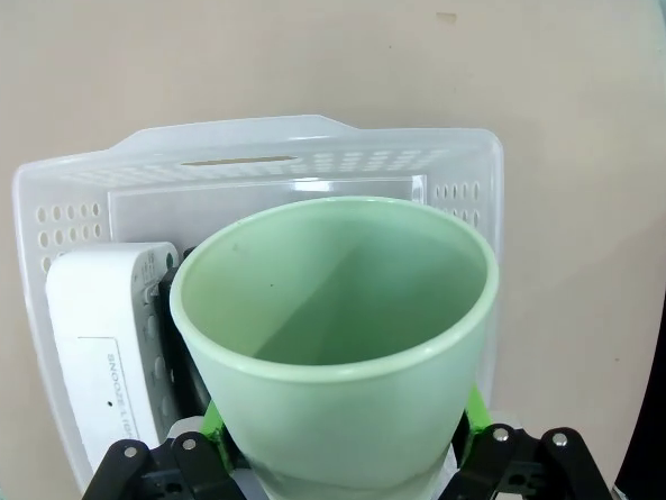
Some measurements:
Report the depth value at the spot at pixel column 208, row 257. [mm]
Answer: 107 mm
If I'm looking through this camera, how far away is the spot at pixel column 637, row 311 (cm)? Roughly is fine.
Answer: 24 cm
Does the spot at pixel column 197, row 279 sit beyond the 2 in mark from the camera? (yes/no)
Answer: Yes
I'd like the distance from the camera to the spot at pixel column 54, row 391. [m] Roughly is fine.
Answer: 0.16 m
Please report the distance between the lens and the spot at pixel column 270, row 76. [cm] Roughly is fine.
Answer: 21 cm
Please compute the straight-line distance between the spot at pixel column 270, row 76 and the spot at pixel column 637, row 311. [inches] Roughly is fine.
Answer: 12 in
